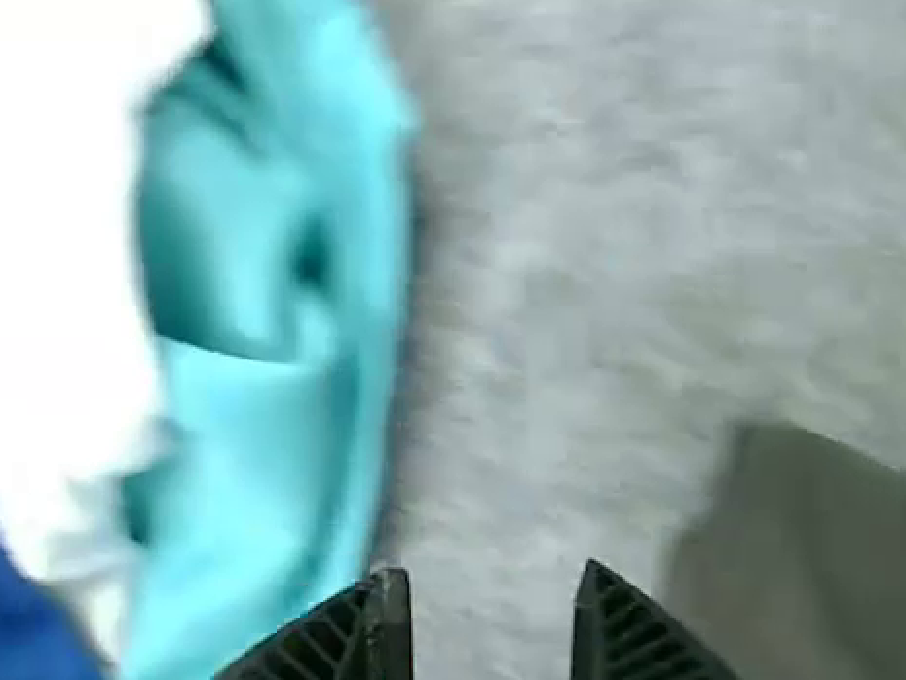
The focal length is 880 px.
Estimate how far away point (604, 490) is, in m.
0.200
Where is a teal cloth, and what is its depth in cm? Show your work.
Location: (275, 207)
Opposite edges: (164, 369), (394, 379)
Apparent size = sqrt((394 - 164)^2 + (379 - 369)^2) = 230 px
Physical size: about 4.8 cm
Distance from the camera = focal length * physical size / apparent size = 880 * 4.8 / 230 = 18.4 cm
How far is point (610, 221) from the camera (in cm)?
18.5
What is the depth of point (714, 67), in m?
0.178
